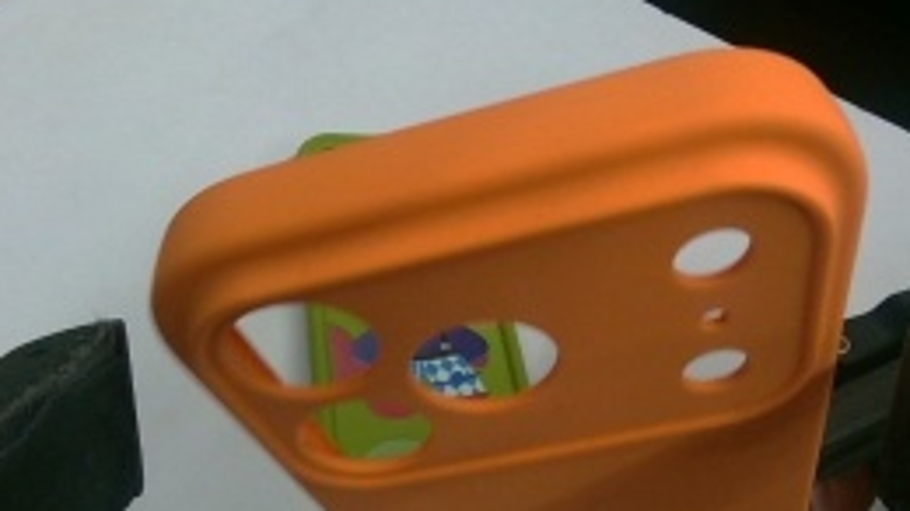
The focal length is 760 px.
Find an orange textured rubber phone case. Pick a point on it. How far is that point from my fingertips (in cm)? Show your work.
Where the fingertips would meet: at (505, 348), depth ≈ 11.4 cm
Orange textured rubber phone case: at (624, 211), depth ≈ 7.4 cm
Forward = object depth - fingertip depth = 7.4 - 11.4 = -4.0 cm
Right of the fingertips ≈ 0.8 cm
Down from the fingertips ≈ -1.6 cm
Straight-line distance = √(forward² + right² + down²) = √((-4.0)² + 0.8² + (-1.6)²) = 4.4 cm
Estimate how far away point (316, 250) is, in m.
0.080
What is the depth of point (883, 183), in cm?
38.9
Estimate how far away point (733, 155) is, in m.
0.073
